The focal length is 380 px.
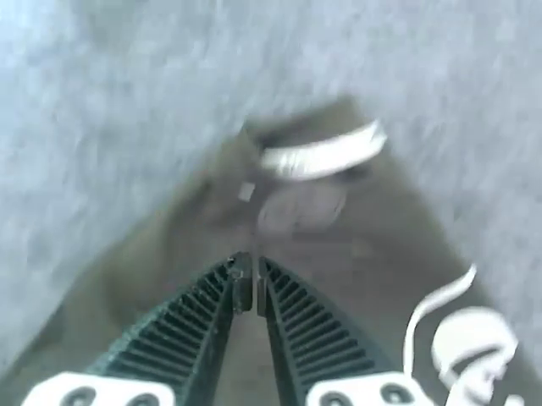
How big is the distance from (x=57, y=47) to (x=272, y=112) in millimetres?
92

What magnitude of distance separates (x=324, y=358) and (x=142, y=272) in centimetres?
10.0

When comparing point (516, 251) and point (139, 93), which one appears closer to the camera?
point (139, 93)

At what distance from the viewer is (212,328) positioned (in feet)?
0.318

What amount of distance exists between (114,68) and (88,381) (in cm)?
12.9

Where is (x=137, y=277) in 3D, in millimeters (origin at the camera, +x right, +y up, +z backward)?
(-59, -31, -161)

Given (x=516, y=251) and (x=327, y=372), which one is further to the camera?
(x=516, y=251)

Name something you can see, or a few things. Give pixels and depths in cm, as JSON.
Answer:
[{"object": "collar label", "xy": [322, 152], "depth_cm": 16.1}]

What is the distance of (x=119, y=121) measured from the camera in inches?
6.42

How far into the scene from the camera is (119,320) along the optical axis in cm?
16.2

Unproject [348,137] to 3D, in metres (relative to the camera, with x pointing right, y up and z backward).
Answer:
(0.030, 0.028, -0.163)

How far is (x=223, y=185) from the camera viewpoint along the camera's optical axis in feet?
0.527

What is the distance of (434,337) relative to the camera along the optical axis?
0.585 feet

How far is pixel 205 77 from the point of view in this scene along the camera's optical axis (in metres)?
0.164

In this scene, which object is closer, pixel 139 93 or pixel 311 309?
pixel 311 309

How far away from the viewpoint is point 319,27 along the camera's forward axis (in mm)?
166

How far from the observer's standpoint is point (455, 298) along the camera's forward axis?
17.7 cm

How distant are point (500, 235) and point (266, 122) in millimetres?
128
